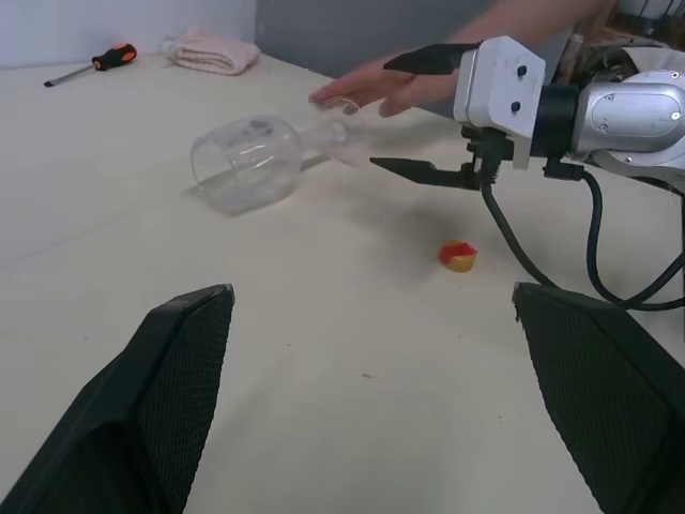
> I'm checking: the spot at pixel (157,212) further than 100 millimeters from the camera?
yes
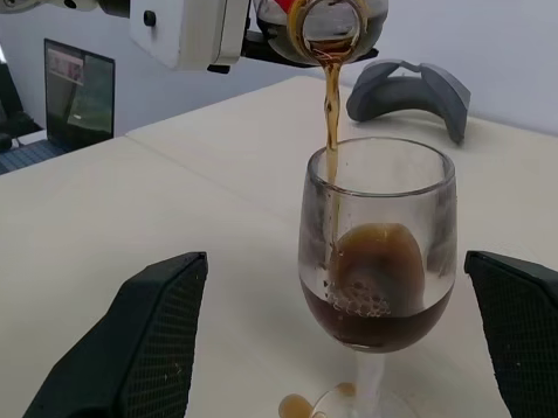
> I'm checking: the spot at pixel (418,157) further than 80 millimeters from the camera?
yes
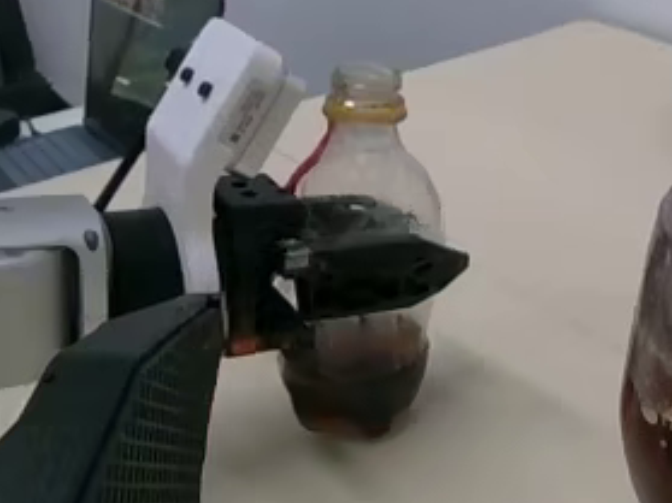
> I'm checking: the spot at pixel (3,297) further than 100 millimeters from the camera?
yes
